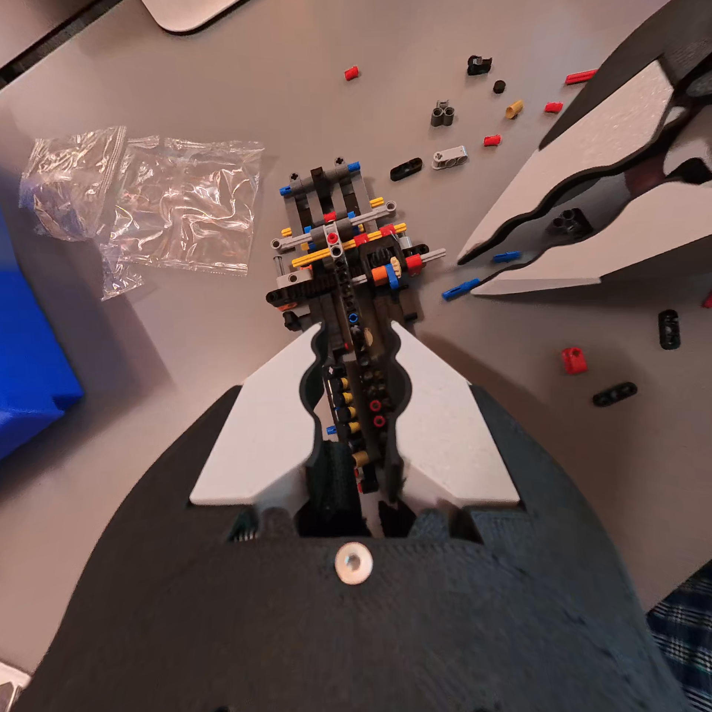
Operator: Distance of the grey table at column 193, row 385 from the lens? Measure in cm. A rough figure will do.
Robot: 20
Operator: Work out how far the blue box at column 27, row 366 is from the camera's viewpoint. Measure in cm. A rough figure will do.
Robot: 18
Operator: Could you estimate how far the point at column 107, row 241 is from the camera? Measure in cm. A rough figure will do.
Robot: 22
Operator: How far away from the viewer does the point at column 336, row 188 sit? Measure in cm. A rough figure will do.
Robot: 20
